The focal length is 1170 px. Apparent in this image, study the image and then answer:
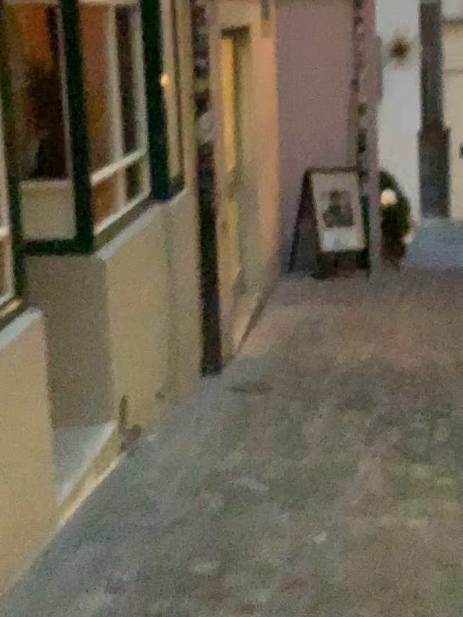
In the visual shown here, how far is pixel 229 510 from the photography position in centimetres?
421

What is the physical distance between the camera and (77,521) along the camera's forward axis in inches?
162

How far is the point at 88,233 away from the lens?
4.92 m

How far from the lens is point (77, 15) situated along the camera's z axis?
4.64m

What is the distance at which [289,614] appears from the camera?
10.9 feet

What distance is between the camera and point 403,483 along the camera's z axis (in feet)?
14.9
